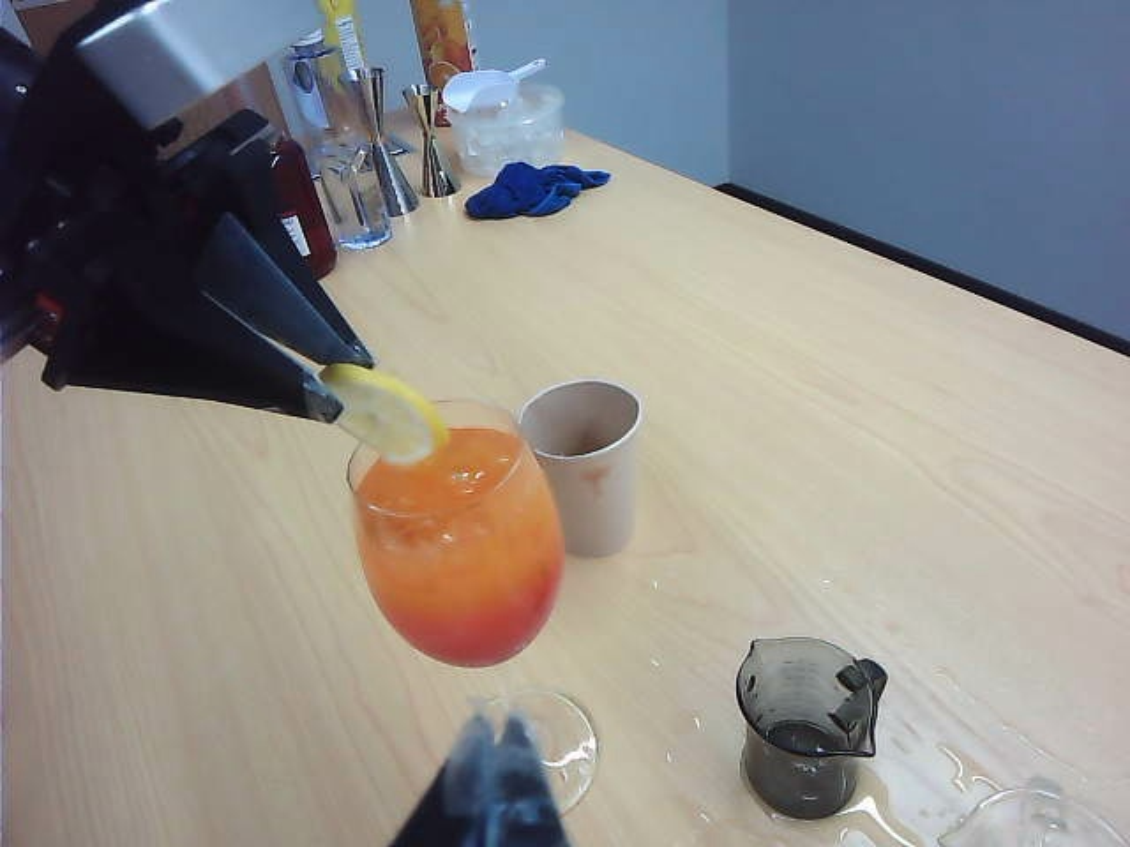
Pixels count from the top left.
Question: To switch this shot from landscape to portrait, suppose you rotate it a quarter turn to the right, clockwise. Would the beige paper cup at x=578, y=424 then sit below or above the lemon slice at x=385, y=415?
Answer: below

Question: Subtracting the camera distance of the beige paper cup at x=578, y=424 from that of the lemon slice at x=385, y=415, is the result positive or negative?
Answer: negative

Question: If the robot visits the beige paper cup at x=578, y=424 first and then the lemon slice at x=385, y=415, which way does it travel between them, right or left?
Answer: left

